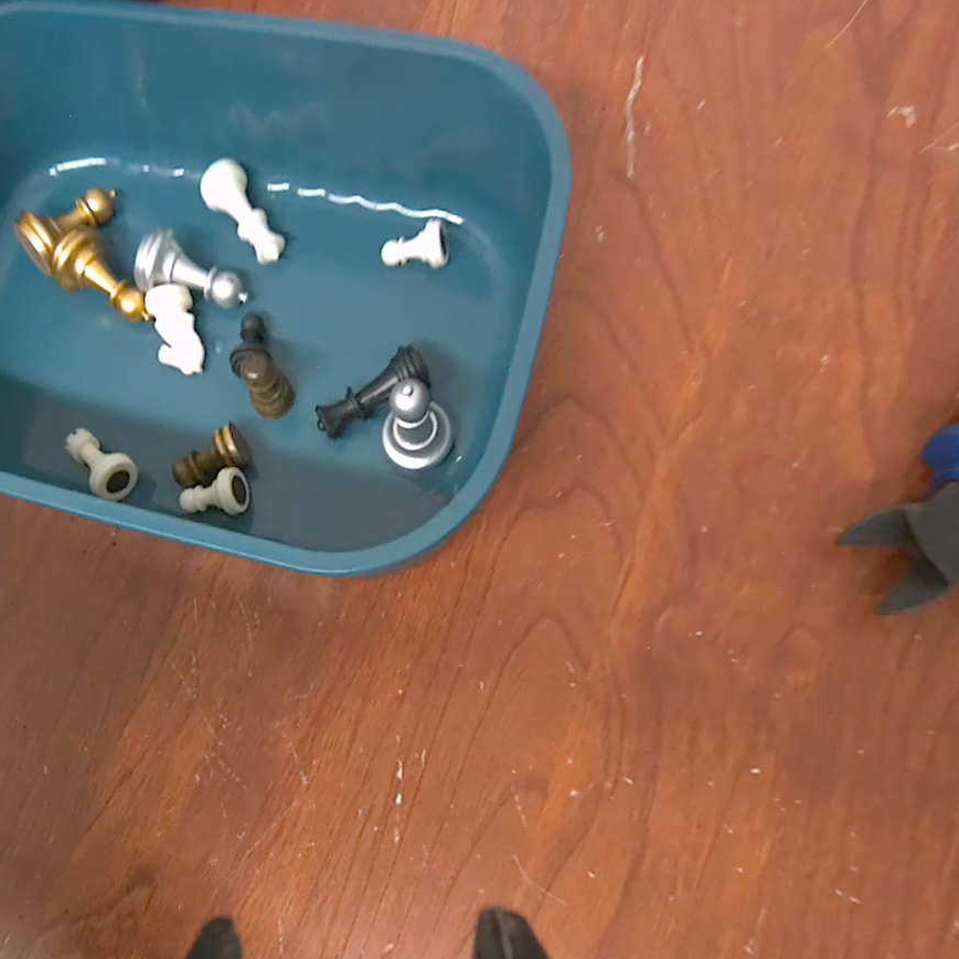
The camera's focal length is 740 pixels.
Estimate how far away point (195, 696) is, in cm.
26.4
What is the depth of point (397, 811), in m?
0.244
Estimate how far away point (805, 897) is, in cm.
22.1
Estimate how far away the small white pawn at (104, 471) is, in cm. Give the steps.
Real size ≈ 3.1 cm
Endpoints: (65, 446), (133, 489)
Size in pixels = √((133 - 65)² + (489 - 446)²) = 80 px
Distance from the camera = focal length · real size / size in pixels = 740 · 3.1 / 80 = 28.7 cm
